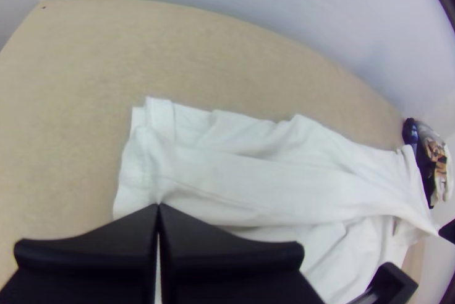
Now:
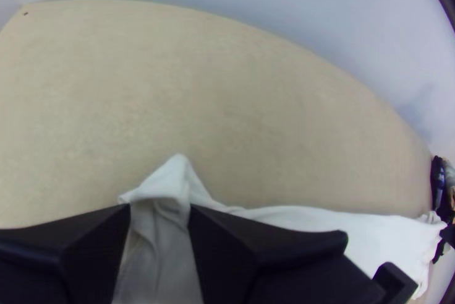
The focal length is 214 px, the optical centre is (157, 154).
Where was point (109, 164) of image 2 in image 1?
[117, 86]
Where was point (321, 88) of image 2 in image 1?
[266, 48]
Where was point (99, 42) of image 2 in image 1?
[105, 24]
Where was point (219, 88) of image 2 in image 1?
[185, 47]
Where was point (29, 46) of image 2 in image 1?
[53, 27]
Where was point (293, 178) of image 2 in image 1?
[243, 97]
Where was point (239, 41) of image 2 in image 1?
[201, 21]
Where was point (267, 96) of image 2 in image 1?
[220, 52]
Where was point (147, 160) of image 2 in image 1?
[141, 83]
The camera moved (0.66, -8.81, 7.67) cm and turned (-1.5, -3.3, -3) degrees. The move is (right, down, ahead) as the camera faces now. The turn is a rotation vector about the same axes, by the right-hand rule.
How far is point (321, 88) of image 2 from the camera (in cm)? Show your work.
In image 1: (266, 48)
Lens distortion: too large to triangulate
Depth ≈ 18.7 cm
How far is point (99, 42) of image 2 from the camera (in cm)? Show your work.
In image 1: (105, 24)
Lens distortion: too large to triangulate
Depth ≈ 18.1 cm
